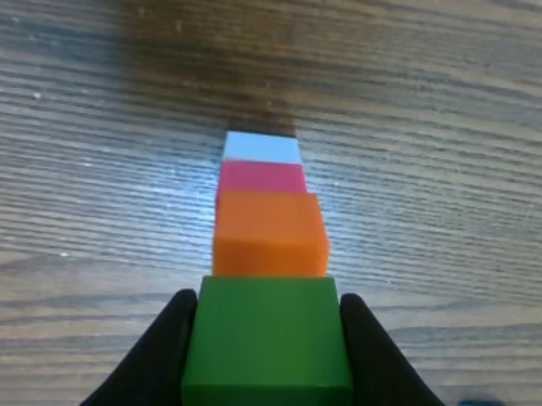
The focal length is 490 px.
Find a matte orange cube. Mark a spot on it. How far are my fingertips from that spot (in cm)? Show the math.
Where the fingertips would meet: pixel (269, 314), depth ~ 9.8 cm
Matte orange cube: pixel (268, 238), depth ~ 10.8 cm
Forward = object depth - fingertip depth = 10.8 - 9.8 = 1.0 cm
Right of the fingertips ~ 0.0 cm
Down from the fingertips ~ -1.4 cm
Straight-line distance = sqrt(forward**2 + right**2 + down**2) = sqrt(1.0**2 + 0.0**2 + (-1.4)**2) = 1.7 cm
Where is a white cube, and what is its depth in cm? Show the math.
Pixel: (260, 146)
Edges: (225, 145), (299, 149)
Size in the image = sqrt((299 - 225)**2 + (149 - 145)**2) = 74 px
Actual size ~ 2.6 cm
Distance = focal length * actual size / size in the image = 490 * 2.6 / 74 = 17.2 cm
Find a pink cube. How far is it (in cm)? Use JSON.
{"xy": [260, 177], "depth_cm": 13.8}
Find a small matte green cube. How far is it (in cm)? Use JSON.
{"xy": [268, 335], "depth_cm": 7.9}
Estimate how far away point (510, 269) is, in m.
0.200
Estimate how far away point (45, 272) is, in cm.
19.8
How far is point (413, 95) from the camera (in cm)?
17.4
